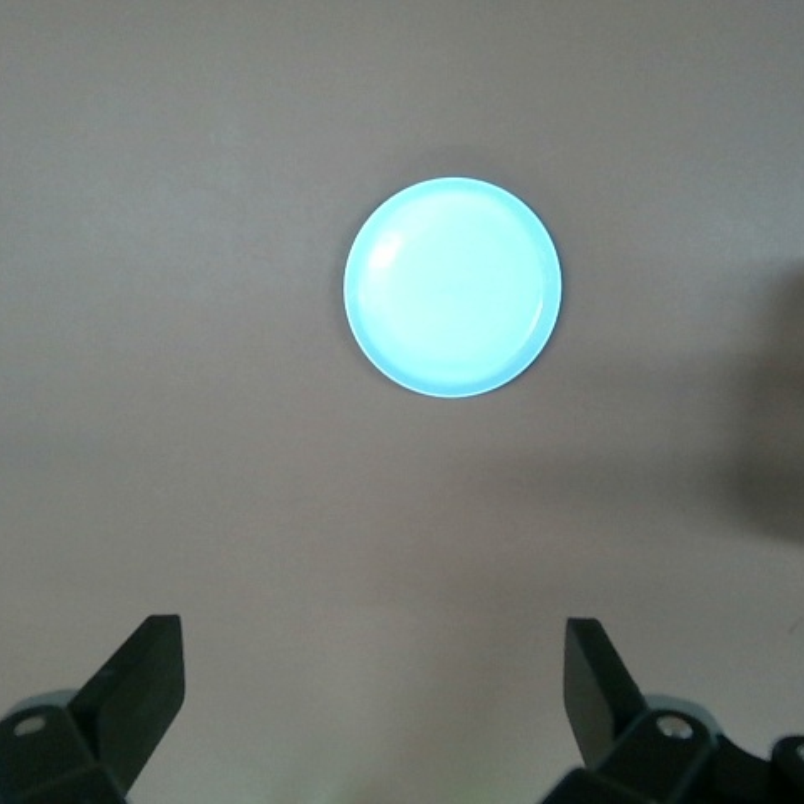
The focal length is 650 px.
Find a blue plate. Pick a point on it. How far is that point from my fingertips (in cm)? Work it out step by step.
Where the fingertips would meet: at (373, 654), depth ≈ 16.4 cm
Blue plate: at (451, 268), depth ≈ 55.9 cm
Ahead = object depth - fingertip depth = 55.9 - 16.4 = 39.5 cm
Right of the fingertips ≈ 4.3 cm
Down from the fingertips ≈ -18.3 cm
Distance = sqrt(ahead^2 + right^2 + down^2) = sqrt(39.5^2 + 4.3^2 + (-18.3)^2) = 43.7 cm
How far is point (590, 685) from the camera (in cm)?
12.8
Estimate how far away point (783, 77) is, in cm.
52.7
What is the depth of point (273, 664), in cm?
64.6
